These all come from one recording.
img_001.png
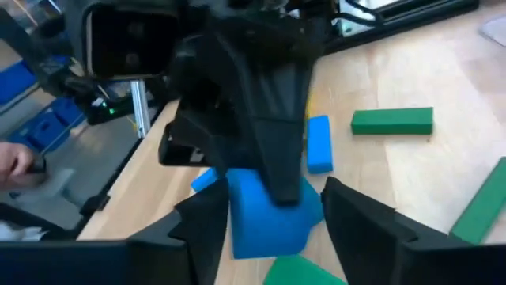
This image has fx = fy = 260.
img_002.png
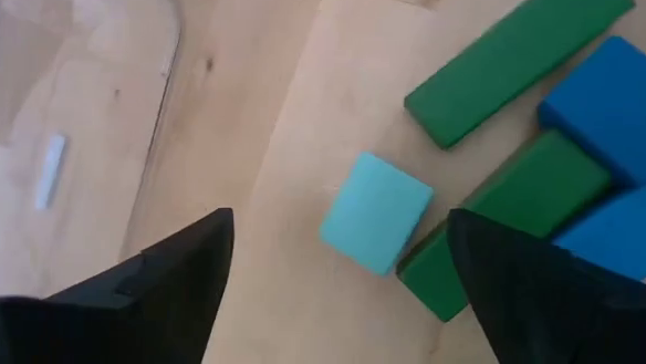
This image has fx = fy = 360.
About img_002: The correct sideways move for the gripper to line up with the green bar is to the right.
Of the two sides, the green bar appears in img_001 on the right.
